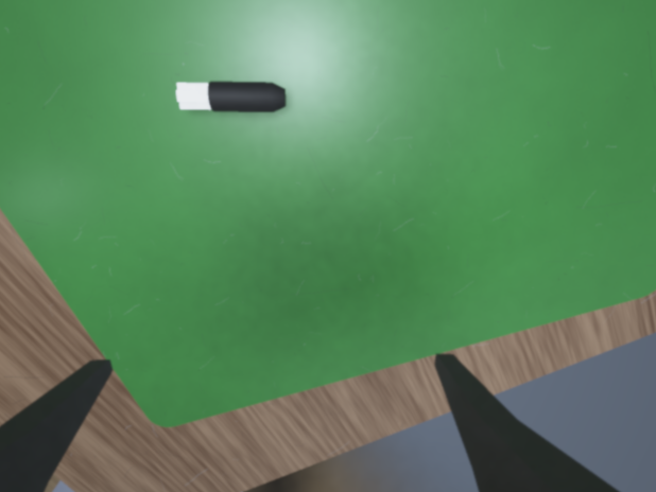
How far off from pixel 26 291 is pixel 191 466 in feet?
0.575

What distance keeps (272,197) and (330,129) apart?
49mm

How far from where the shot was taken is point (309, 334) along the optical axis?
23.7cm

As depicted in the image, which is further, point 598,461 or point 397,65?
point 598,461

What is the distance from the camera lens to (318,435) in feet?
0.894

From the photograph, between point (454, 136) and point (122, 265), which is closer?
point (454, 136)

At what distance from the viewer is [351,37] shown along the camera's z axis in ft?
0.568

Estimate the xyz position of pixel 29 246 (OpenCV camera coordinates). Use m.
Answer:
(-0.174, 0.000, 0.210)

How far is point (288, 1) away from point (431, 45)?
0.071 meters

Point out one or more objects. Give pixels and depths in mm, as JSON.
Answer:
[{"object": "plug", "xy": [231, 97], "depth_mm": 169}]

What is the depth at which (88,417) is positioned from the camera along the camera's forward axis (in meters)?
0.260

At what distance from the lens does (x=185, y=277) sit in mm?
219

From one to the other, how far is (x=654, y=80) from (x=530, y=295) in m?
0.131

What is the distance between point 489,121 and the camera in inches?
7.45

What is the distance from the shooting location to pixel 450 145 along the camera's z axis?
194 millimetres

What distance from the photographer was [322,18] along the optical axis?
170 mm

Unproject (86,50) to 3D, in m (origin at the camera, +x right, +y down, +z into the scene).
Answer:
(-0.116, -0.094, 0.173)

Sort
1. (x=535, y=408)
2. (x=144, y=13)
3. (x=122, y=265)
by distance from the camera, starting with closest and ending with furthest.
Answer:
(x=144, y=13), (x=122, y=265), (x=535, y=408)
